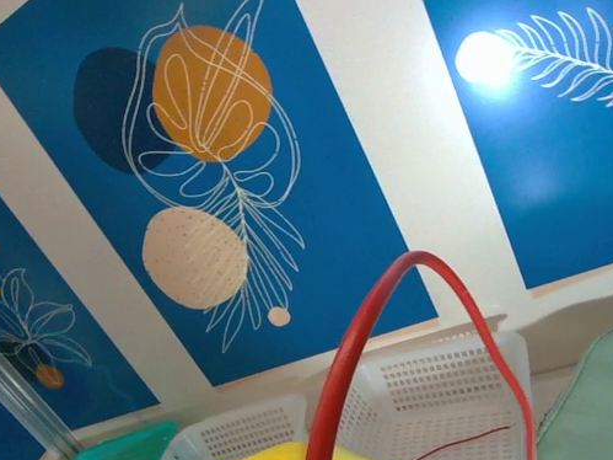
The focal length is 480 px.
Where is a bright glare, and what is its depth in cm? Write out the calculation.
Location: (484, 54)
Endpoints: (458, 52), (514, 65)
Apparent span = √((514 - 458)² + (65 - 52)²) = 57 px
True span ≈ 6.3 cm
Depth = focal length · true span / apparent span = 480 · 6.3 / 57 = 53.1 cm
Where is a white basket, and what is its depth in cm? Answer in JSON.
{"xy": [231, 436], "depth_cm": 81.1}
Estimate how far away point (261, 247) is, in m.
0.707
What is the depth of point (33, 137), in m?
0.687
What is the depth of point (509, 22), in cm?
51.1
